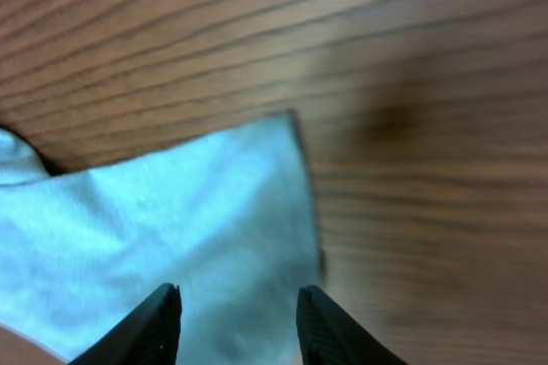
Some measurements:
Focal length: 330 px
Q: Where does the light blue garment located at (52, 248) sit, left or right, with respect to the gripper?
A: Left
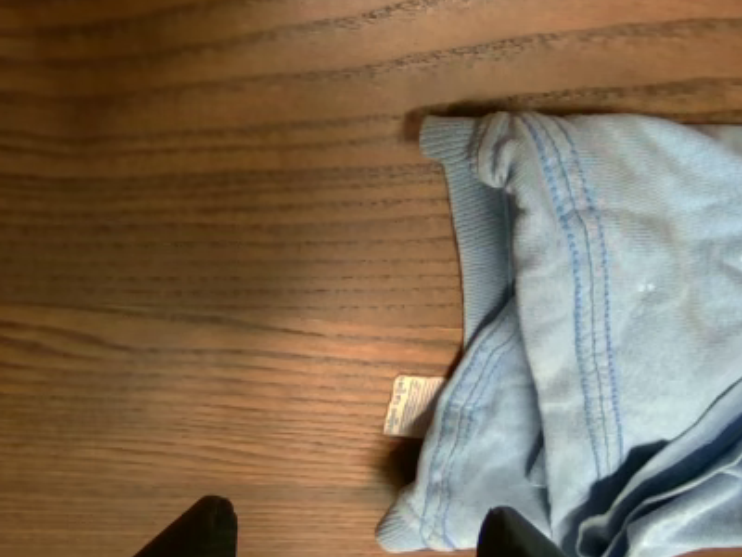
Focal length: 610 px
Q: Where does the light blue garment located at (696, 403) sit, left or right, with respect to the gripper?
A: Right
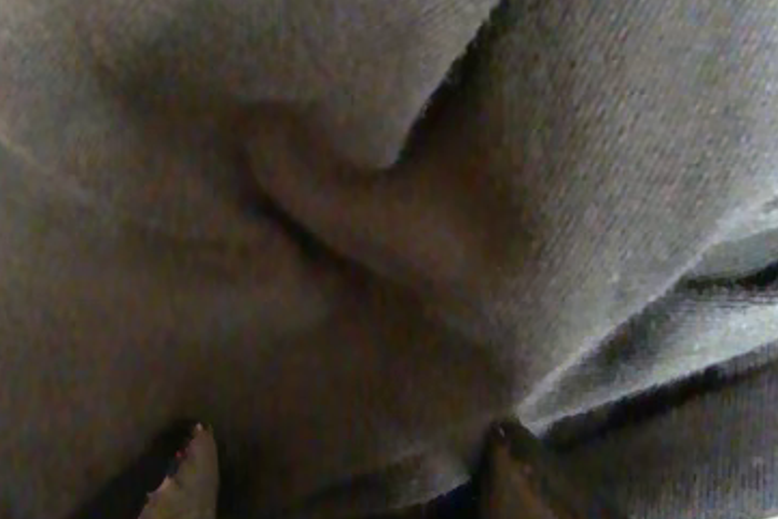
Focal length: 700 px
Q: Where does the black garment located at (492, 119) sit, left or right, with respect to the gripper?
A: Right
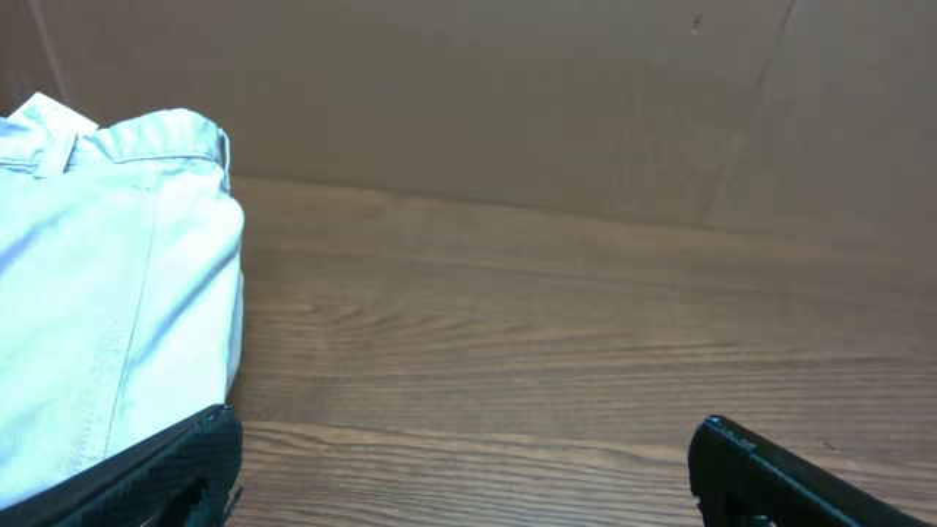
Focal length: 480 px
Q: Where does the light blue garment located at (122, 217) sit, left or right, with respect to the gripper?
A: Left
